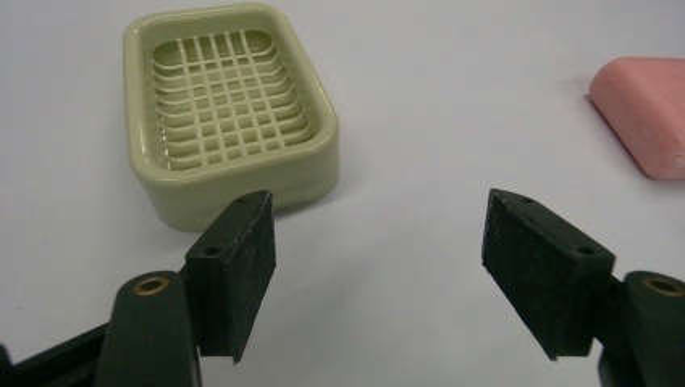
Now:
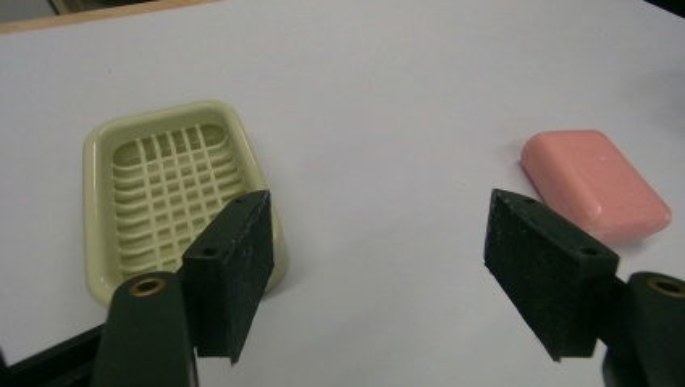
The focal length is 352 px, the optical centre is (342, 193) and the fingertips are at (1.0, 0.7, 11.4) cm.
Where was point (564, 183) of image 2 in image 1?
[647, 109]
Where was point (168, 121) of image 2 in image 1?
[211, 22]
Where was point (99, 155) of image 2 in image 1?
[138, 52]
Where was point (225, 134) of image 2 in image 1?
[271, 43]
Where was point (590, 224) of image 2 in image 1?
[680, 150]
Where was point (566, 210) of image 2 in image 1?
[648, 138]
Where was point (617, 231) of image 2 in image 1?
out of view
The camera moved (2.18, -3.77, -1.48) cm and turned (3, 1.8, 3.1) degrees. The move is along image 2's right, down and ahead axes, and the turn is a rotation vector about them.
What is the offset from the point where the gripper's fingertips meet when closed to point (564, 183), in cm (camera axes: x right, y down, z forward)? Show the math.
Same point in image 1: (647, 109)
Lens distortion: small
With the camera's turn undone = (647, 109) rotated by (-3, -1.8, -3.1) degrees = (620, 115)
Disparity in y = 115 - 183 = -68 px
Pixels from centre = 115 - 193 = -78 px
Depth = (focal length * move down - pixels from centre * move ahead) / disparity = (352 * (-3.77) - (-78) * (-1.48)) / (-68) = (-1327.04 - 115.44) / (-68) = -1442.48 / (-68) = 21.2 cm
Right of the camera = (x - centre x) * depth / focal length = (564 - 342) * 21.2 / 352 = 13.4 cm
Down from the camera = (y - centre y) * depth / focal length = (183 - 193) * 21.2 / 352 = -0.6 cm
From the fingertips = (right, down, depth) - fingertips = (13.4, -0.6, 21.2) - (1.0, 0.7, 11.4) = (12.4, -1.3, 9.8) cm
Would closing now pinch that exact spot? no
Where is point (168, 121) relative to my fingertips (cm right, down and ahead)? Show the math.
Same point in image 1: (211, 22)
Lens distortion: small
With the camera's turn undone = (211, 22) rotated by (-3, -1.8, -3.1) degrees = (193, 50)
Disparity in y = 50 - 121 = -71 px
Pixels from centre = 50 - 193 = -143 px
Depth = (focal length * move down - pixels from centre * move ahead) / disparity = (352 * (-3.77) - (-143) * (-1.48)) / (-71) = (-1327.04 - 211.64) / (-71) = -1538.68 / (-71) = 21.7 cm
Right of the camera = (x - centre x) * depth / focal length = (168 - 342) * 21.7 / 352 = -10.7 cm
Down from the camera = (y - centre y) * depth / focal length = (121 - 193) * 21.7 / 352 = -4.4 cm
From the fingertips = (right, down, depth) - fingertips = (-10.7, -4.4, 21.7) - (1.0, 0.7, 11.4) = (-11.7, -5.1, 10.3) cm
Would closing now pinch that exact spot? no
